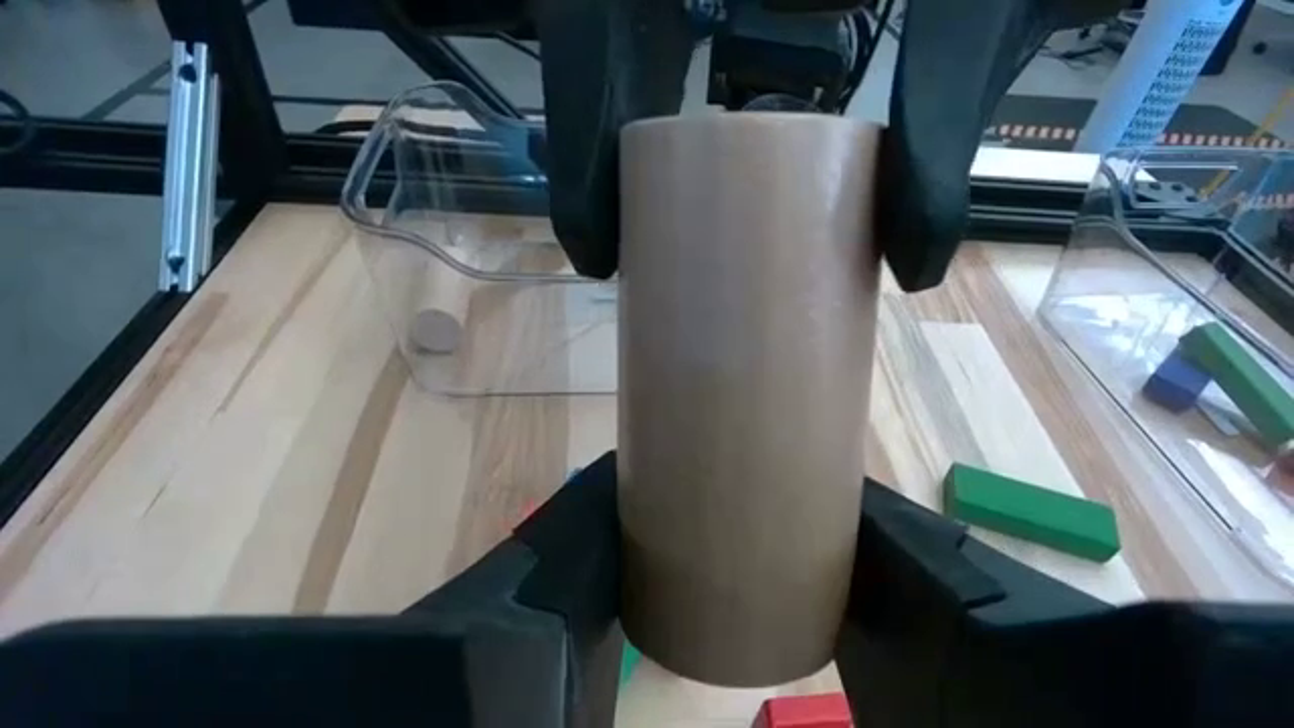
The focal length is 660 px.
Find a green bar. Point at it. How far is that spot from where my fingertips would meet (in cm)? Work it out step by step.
Where the fingertips would meet: at (721, 478), depth ≈ 10.9 cm
Green bar: at (1018, 508), depth ≈ 30.3 cm
Ahead = object depth − fingertip depth = 30.3 − 10.9 = 19.4 cm
Right of the fingertips ≈ 15.7 cm
Down from the fingertips ≈ 4.8 cm
Distance = √(ahead² + right² + down²) = √(19.4² + 15.7² + 4.8²) = 25.4 cm
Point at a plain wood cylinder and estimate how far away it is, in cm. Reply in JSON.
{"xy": [749, 249], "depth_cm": 6.3}
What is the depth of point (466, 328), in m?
0.342
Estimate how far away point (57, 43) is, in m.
2.613
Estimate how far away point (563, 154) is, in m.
0.074
